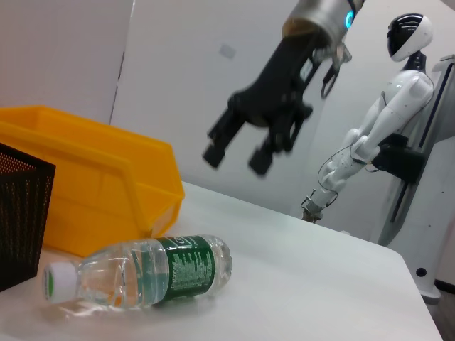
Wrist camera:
**Tell me if the yellow bin at column 117, row 192 is up or down from the bottle in this photo.**
up

**Please say whether the bottle is narrow enough for gripper fingers that open to 1in. (Y/N)**
N

**Should the bottle be slid right or left to be centred horizontally, assuming the camera doesn't move?**
right

